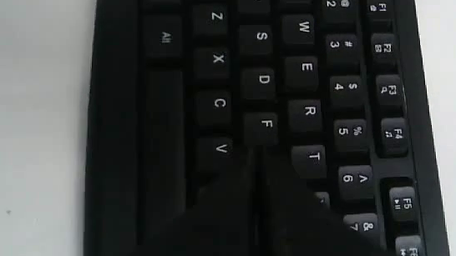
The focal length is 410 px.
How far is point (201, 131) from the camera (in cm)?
16.7
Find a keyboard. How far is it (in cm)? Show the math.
Position in the image: (255, 25)
Endpoints: (91, 90), (426, 100)
Apparent size = √((426 - 91)² + (100 - 90)²) = 335 px
Actual size ≈ 14.5 cm
Depth = focal length · actual size / apparent size = 410 · 14.5 / 335 = 17.7 cm
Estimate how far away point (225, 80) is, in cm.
17.2
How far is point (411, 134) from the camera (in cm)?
17.9
